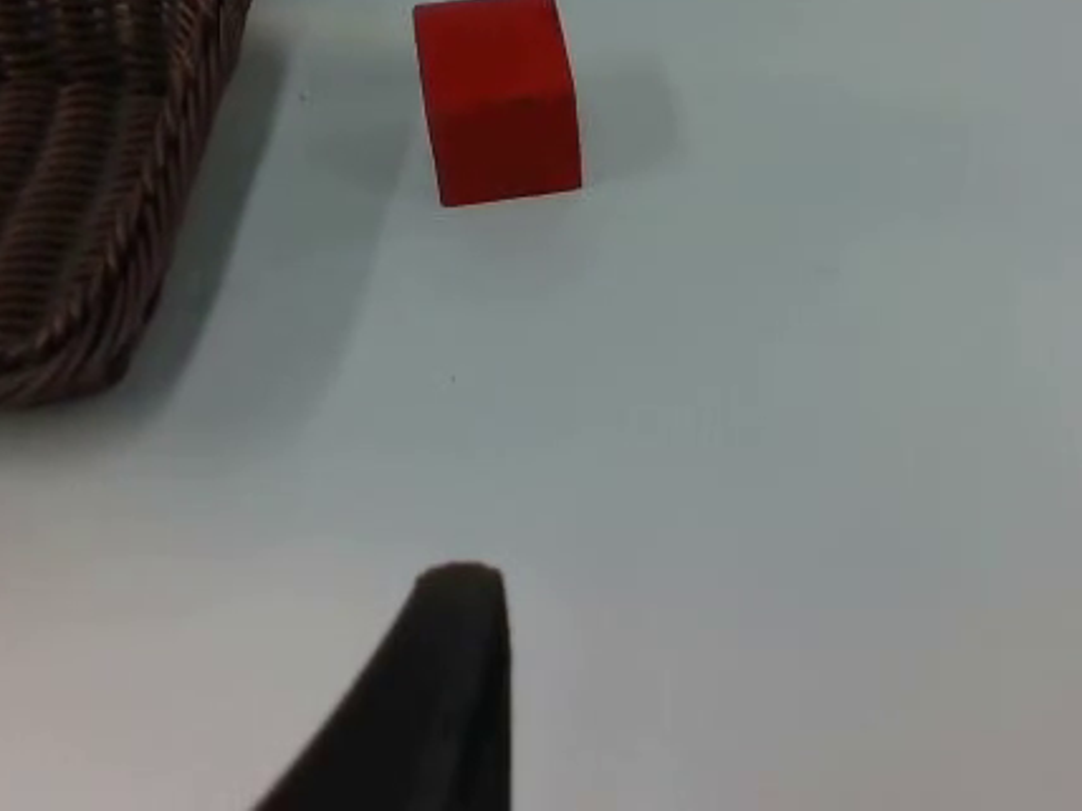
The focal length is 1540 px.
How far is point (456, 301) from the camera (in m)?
0.490
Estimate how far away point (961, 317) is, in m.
0.475
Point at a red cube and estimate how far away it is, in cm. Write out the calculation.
Position in the image: (499, 97)
Opposite edges: (423, 108), (573, 88)
Apparent size = sqrt((573 - 423)**2 + (108 - 88)**2) = 151 px
Physical size ~ 4.7 cm
Distance = focal length * physical size / apparent size = 1540 * 4.7 / 151 = 47.9 cm
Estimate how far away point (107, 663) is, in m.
0.417
